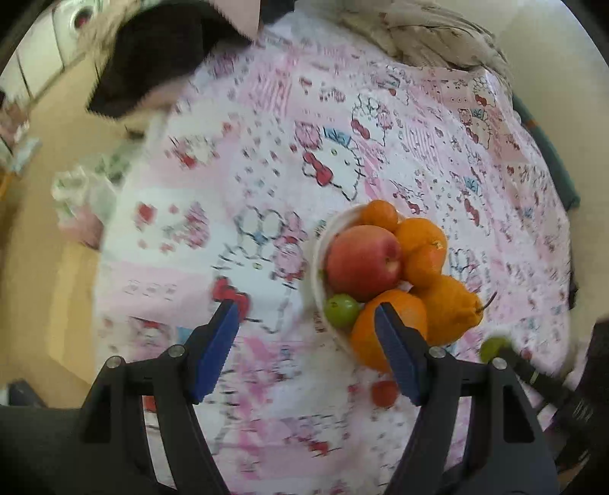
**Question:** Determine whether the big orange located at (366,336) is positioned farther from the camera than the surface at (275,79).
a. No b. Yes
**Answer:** a. No

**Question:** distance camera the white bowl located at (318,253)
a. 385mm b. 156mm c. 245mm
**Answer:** c. 245mm

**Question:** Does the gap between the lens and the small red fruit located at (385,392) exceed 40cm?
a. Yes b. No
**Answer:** b. No

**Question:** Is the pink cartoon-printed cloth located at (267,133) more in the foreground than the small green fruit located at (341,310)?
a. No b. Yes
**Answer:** a. No

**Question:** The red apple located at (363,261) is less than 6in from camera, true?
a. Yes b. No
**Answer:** b. No

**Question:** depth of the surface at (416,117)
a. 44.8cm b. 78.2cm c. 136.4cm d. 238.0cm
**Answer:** a. 44.8cm

